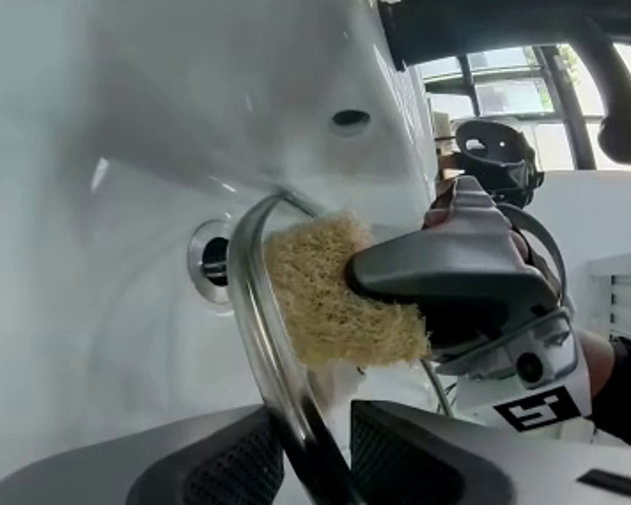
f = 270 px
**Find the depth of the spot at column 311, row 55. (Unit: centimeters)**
Seen from the camera, the spot at column 311, row 55 lies at a depth of 9.9 cm.

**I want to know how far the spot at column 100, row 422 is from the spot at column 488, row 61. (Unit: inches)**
The real-world distance between the spot at column 100, row 422 and the spot at column 488, row 61 is approximately 205.3 in.

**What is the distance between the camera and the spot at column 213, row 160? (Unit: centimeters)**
The spot at column 213, row 160 sits 15.4 cm from the camera.

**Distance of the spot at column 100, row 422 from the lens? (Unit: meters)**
Looking through the camera, the spot at column 100, row 422 is about 0.093 m away.

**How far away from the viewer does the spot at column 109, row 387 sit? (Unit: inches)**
The spot at column 109, row 387 is at a depth of 4.0 in.

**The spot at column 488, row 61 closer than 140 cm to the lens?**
nope

